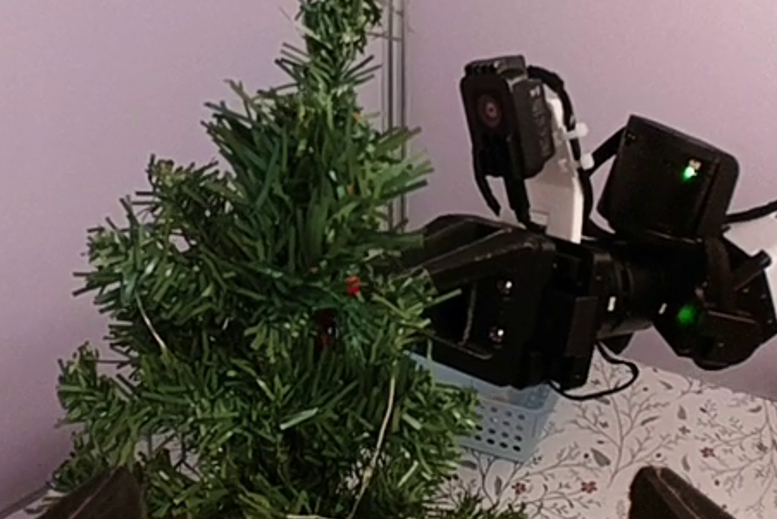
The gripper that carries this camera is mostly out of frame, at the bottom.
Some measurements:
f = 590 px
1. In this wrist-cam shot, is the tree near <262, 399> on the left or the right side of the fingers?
left
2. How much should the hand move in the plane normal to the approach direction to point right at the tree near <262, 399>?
4.3 cm left; 5.9 cm down
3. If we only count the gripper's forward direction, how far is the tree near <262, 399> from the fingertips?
about 8.8 cm
